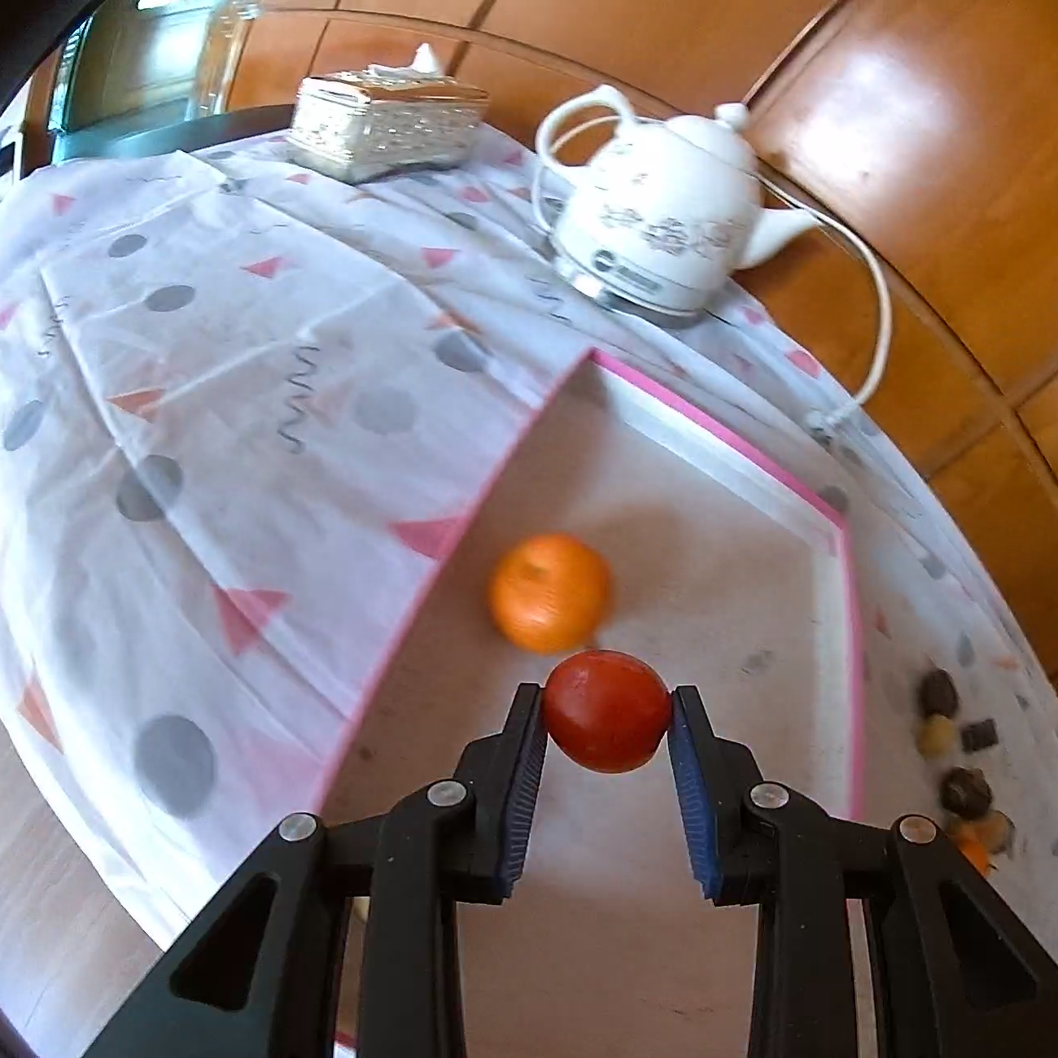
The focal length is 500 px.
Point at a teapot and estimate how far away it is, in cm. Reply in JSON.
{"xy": [662, 208], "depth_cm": 28.2}
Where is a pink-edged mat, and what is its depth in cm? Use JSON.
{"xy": [850, 619], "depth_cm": 23.9}
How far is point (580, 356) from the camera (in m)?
0.229
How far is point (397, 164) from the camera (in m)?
0.319
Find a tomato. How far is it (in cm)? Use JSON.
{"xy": [607, 710], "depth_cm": 10.4}
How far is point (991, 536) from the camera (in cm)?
44.1
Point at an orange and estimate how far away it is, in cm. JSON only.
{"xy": [550, 592], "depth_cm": 15.1}
